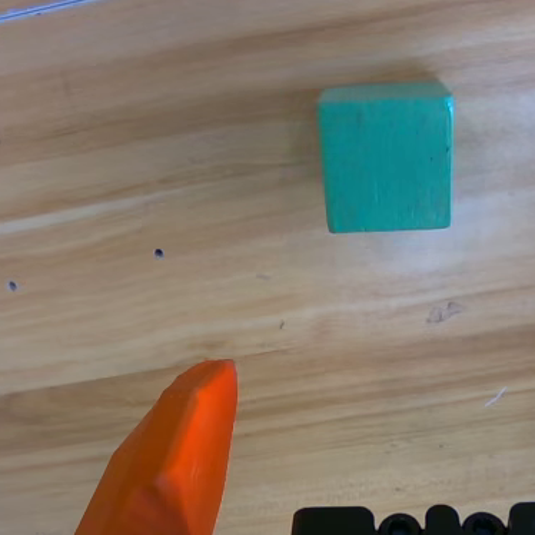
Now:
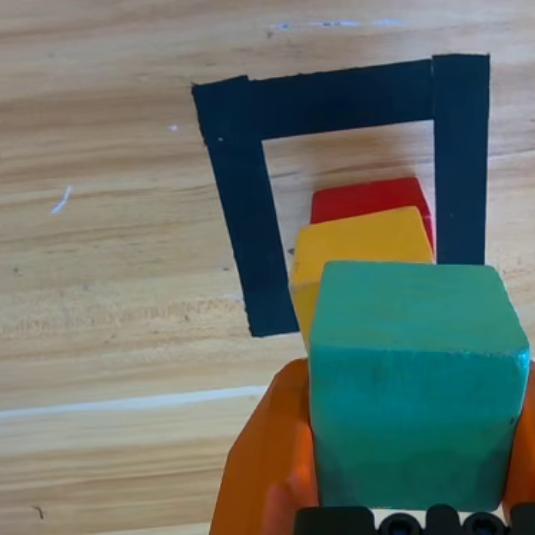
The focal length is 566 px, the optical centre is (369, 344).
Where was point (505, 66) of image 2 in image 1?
out of view
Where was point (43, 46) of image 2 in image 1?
[519, 297]
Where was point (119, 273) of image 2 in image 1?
[522, 444]
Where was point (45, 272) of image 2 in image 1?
[463, 446]
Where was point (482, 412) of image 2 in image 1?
out of view
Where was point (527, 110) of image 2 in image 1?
out of view
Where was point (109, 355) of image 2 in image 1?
[492, 502]
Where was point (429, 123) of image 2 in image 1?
out of view
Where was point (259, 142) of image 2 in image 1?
out of view
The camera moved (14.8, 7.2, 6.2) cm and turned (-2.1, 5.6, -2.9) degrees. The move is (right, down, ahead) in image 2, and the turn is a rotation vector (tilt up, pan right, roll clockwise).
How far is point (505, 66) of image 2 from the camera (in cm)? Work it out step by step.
In image 1: out of view, so can't triangulate
Depth by eye ~ 19.3 cm
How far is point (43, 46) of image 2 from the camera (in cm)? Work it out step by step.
In image 1: (519, 297)
Lens distortion: too large to triangulate
Depth by eye ~ 18.3 cm
